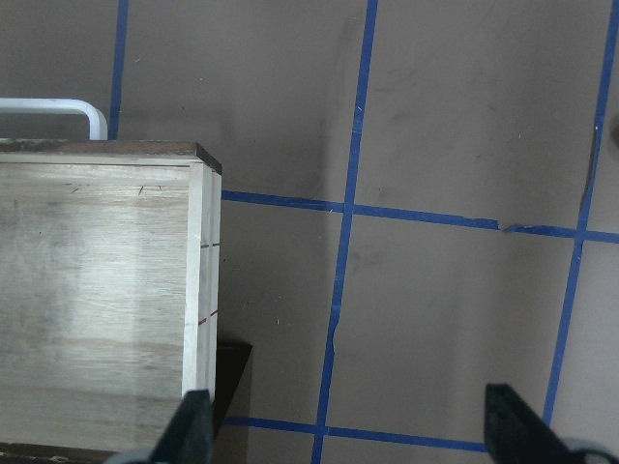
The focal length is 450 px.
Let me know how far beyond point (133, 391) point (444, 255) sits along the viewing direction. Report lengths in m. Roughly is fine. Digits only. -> 0.12
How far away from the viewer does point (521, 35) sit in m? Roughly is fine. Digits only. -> 0.44
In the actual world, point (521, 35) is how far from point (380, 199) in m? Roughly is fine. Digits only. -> 0.21
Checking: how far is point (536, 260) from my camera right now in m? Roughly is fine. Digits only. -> 0.46
